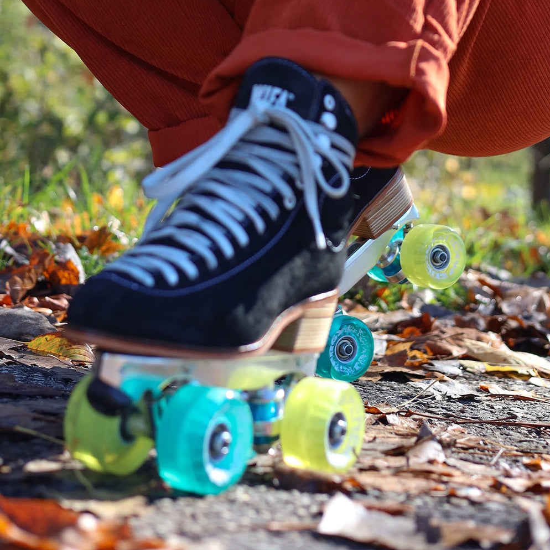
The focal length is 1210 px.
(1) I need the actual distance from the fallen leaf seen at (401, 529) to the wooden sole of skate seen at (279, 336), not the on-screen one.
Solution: They're about 0.168 meters apart.
